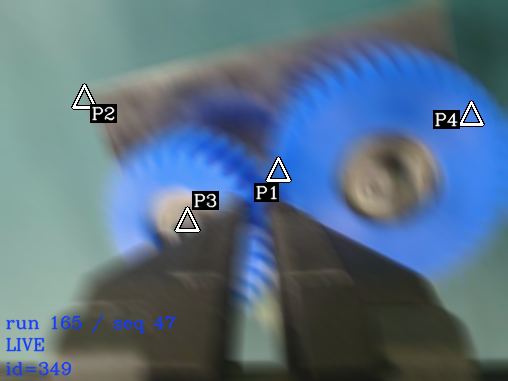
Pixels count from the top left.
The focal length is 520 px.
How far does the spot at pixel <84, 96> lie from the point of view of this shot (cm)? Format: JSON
{"value_cm": 23.7}
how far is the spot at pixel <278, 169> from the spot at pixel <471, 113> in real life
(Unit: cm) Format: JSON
{"value_cm": 6.6}
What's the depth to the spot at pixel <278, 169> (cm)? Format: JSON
{"value_cm": 18.1}
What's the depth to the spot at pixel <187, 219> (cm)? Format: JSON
{"value_cm": 17.4}
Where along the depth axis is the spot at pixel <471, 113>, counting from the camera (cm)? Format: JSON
{"value_cm": 16.8}
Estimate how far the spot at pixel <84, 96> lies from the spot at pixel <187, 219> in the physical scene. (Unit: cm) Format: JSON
{"value_cm": 10.0}
